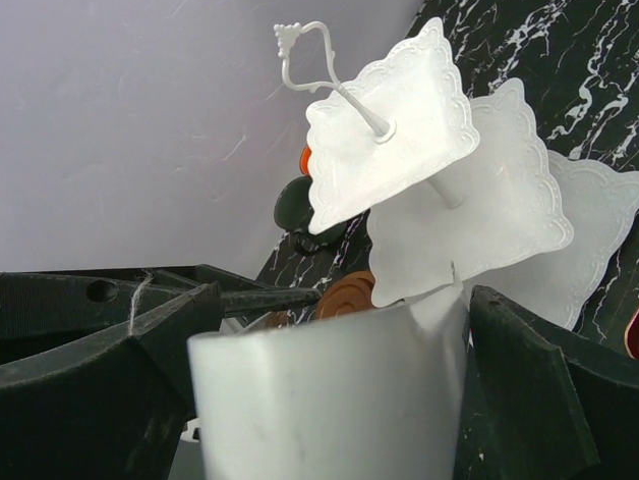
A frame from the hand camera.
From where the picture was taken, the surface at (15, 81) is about 59.8 cm away.
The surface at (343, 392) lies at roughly 9.3 cm from the camera.
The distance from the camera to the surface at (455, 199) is 41.7 cm.
